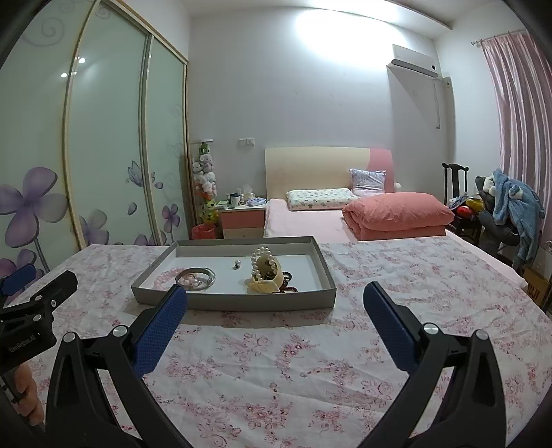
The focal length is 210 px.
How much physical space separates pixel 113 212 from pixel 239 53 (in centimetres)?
212.8

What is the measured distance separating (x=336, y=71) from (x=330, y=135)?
81.7 cm

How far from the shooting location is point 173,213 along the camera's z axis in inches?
74.21

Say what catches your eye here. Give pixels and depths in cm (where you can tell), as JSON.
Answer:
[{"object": "small ring", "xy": [236, 264]}, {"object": "silver bangle", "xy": [195, 276]}, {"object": "grey shallow tray", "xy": [238, 301], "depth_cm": 27.6}, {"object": "pink bead bracelet", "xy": [165, 277]}, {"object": "cream holder", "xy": [264, 272], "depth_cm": 36.9}]

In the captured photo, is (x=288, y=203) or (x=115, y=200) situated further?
(x=288, y=203)

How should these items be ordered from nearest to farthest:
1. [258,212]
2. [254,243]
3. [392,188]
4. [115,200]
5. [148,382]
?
1. [148,382]
2. [254,243]
3. [115,200]
4. [258,212]
5. [392,188]

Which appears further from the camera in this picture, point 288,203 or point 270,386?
point 288,203

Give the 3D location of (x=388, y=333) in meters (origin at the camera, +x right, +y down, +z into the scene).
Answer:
(0.049, 0.048, 0.074)

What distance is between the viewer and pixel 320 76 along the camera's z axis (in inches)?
76.02

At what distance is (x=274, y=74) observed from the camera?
192.8 cm

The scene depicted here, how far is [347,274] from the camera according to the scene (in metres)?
0.364

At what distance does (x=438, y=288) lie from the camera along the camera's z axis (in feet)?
0.917

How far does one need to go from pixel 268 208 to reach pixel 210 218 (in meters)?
0.651

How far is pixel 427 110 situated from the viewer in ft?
6.521

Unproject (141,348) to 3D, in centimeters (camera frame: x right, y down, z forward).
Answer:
(-5.0, 4.7, 5.8)

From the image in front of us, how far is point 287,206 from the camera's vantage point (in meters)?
2.008

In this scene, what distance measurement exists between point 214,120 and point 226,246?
2.088 metres

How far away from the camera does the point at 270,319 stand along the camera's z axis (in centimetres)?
27.0
